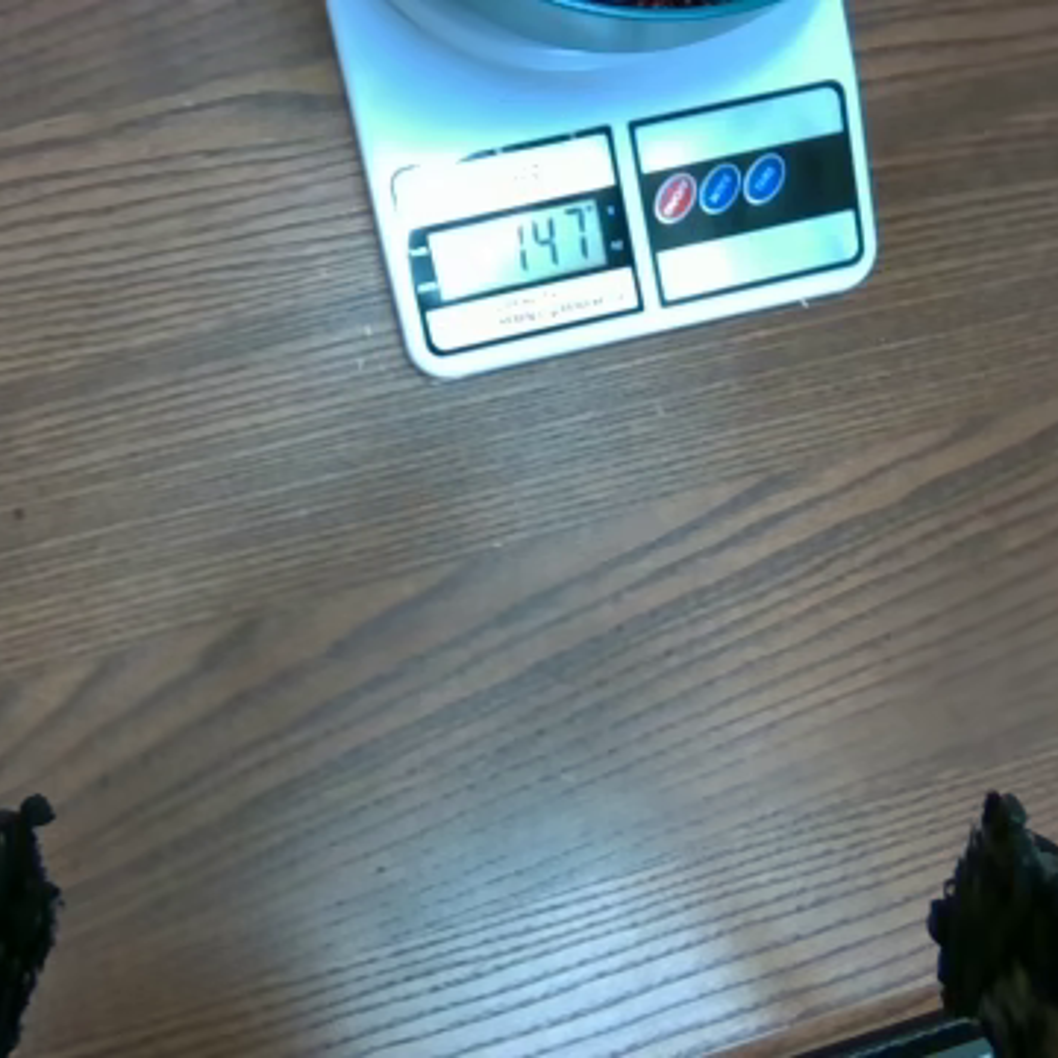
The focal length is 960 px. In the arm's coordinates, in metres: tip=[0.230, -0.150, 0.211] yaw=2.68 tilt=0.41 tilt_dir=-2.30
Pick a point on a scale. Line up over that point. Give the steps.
Scale: at (621, 195)
Where the gripper would land: (439, 592)
Offset right in the picture ≈ 0.054 m
Offset up in the picture ≈ 0.124 m
Picture right, in the arm's axes = (cos(yaw), sin(yaw)) = (cos(2.68), sin(2.68)) = (-0.895, 0.445)
Picture up, in the arm's axes = (-sin(yaw), cos(yaw)) = (-0.445, -0.895)
Move = offset right × picture right + offset up × picture up = 0.054 × (-0.895, 0.445) + 0.124 × (-0.445, -0.895) = (-0.104, -0.087) m
Goal = tip + move = (0.230, -0.150) + (-0.104, -0.087) = (0.126, -0.237) m
Length of the move = √((-0.104)² + (-0.087)²) = 0.136 m
Lined up before moving (within 0.02 m)? 0.136 ≥ 0.02, so no
